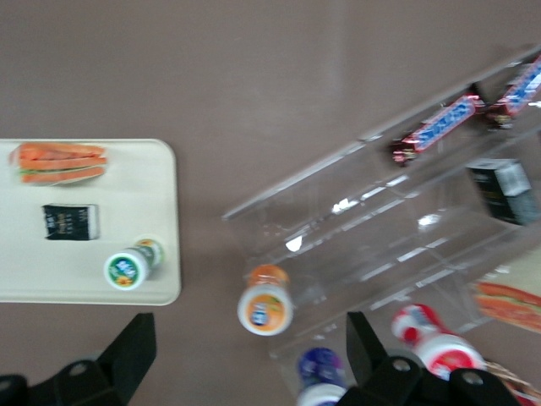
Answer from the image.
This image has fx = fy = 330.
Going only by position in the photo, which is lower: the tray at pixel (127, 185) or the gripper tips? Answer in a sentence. In the photo, the gripper tips appear lower than the tray at pixel (127, 185).
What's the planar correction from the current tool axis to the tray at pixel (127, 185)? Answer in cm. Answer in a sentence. In the gripper's own frame, pointing the fingers straight at the tray at pixel (127, 185) calls for a shift of 22.3cm to the left and 3.5cm up.
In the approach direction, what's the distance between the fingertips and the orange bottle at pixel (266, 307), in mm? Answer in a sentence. For the fingertips to be even with the orange bottle at pixel (266, 307), the arm must advance 184mm.
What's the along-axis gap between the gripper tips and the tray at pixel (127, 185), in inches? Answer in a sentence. Ignoring sideways offset, the tray at pixel (127, 185) is ahead of the fingertips along the approach axis by 14.2in.
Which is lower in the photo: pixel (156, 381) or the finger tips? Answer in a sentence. In the photo, pixel (156, 381) appears lower than the finger tips.
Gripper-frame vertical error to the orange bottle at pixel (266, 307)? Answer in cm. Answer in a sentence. The up/down offset of the orange bottle at pixel (266, 307) from the tool axis, in the end effector's frame, is 8.2cm down.
